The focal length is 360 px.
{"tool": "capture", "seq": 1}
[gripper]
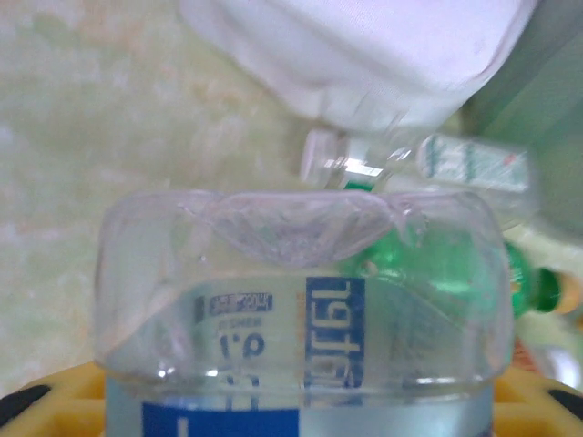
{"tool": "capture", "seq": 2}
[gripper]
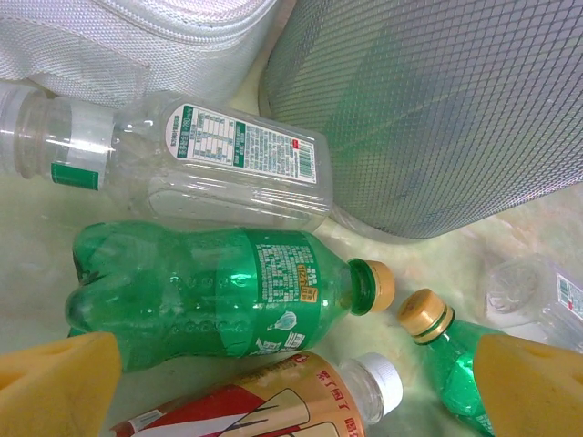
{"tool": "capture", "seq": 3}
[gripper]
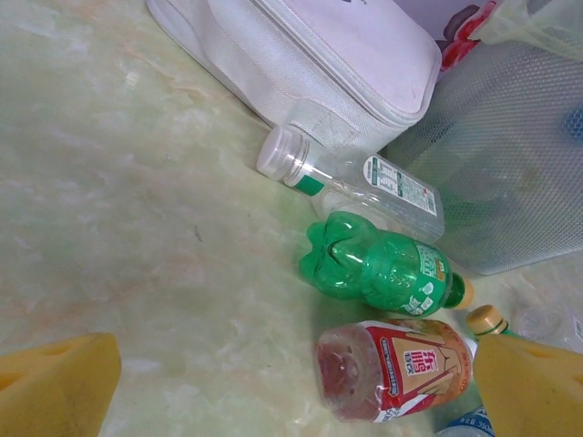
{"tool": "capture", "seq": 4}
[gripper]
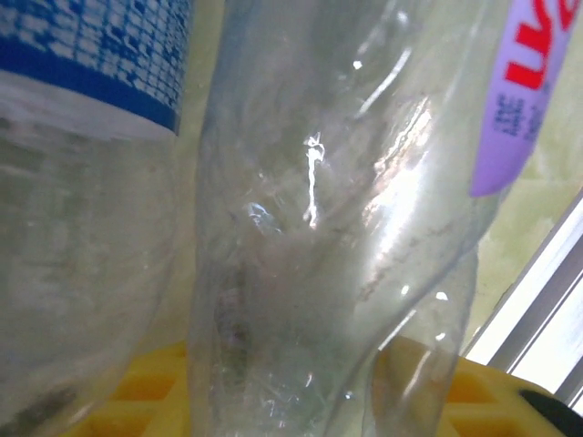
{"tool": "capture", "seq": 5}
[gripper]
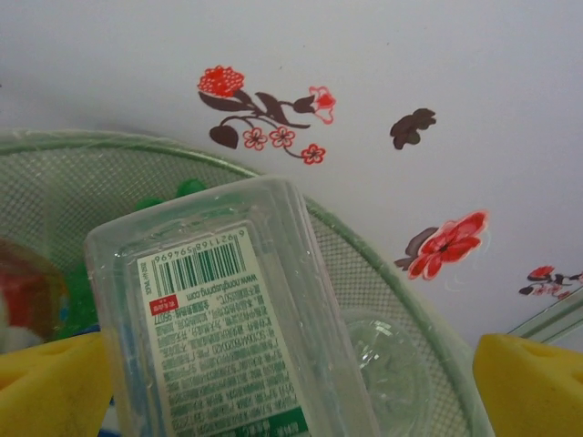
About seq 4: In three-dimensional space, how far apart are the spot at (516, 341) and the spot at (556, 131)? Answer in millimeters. 69 mm
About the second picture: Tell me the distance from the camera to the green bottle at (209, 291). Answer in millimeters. 142 mm
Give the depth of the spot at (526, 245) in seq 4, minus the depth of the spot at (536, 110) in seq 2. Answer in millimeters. -35 mm
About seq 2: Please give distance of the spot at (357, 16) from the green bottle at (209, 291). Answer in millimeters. 144 mm
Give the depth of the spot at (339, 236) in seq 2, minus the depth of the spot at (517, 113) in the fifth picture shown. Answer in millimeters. -51 mm
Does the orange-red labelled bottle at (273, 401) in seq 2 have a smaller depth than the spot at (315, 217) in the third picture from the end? yes
